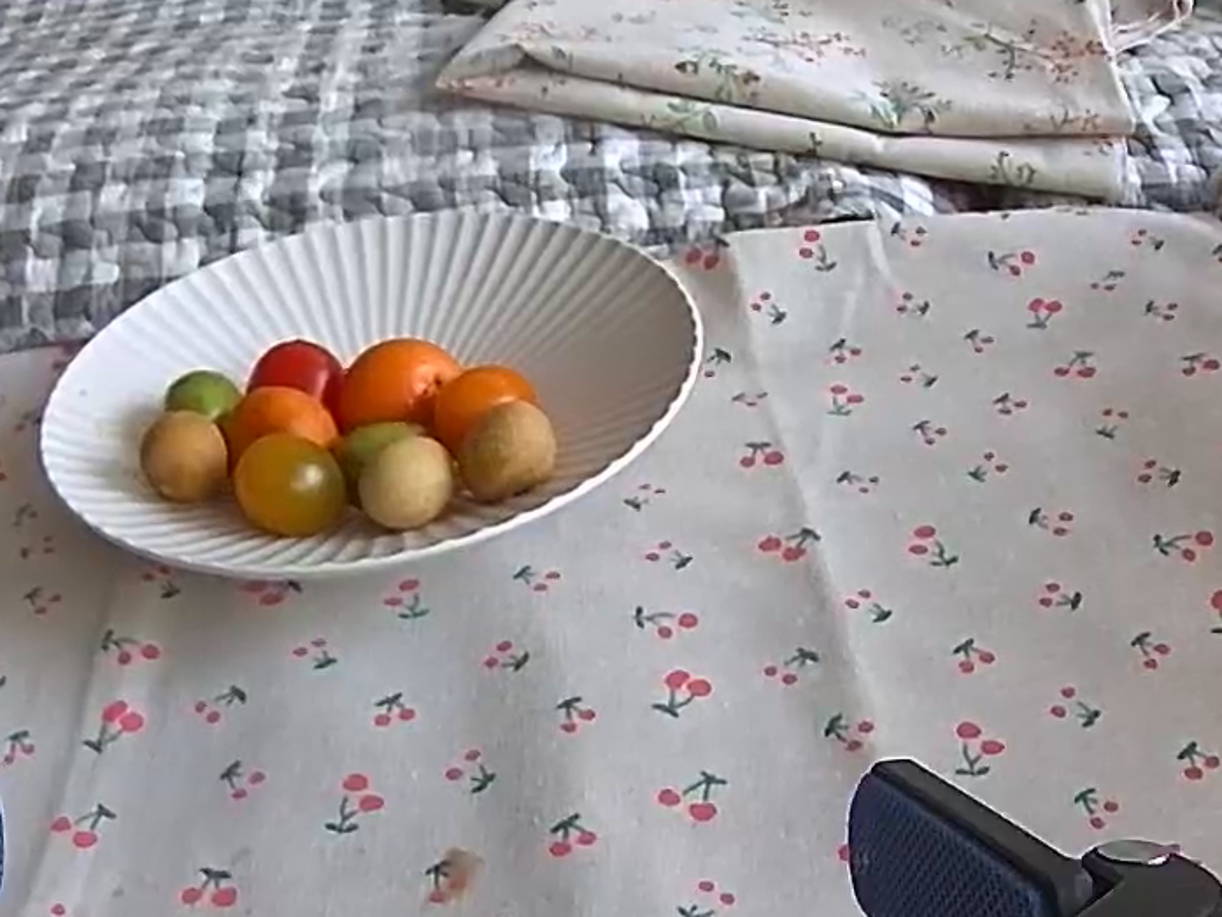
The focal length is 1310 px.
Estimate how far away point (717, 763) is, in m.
0.308
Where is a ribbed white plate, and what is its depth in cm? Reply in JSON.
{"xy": [558, 304], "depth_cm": 46.1}
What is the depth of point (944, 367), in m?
0.429
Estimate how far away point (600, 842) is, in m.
0.293
